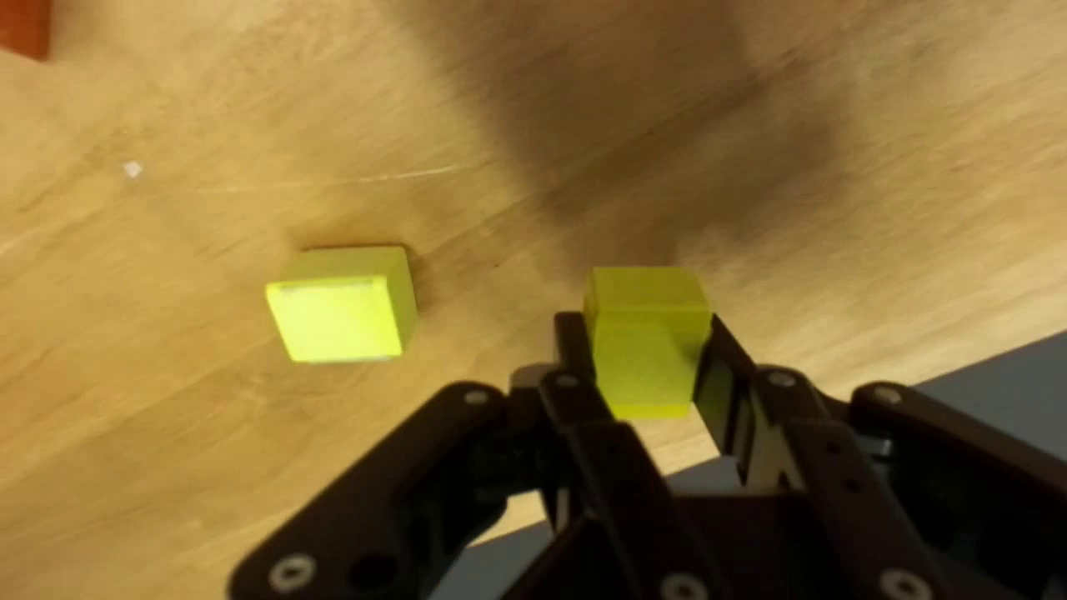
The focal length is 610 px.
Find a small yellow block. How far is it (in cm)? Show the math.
Pixel: (649, 354)
Endpoints: (648, 267), (648, 419)
Size in pixels = 419 - 267 = 152 px
Real size ≈ 4.1 cm
Depth = focal length × real size / size in pixels = 610 × 4.1 / 152 = 16.5 cm
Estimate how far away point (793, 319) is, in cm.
21.4
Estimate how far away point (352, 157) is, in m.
0.173
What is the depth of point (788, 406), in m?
0.117
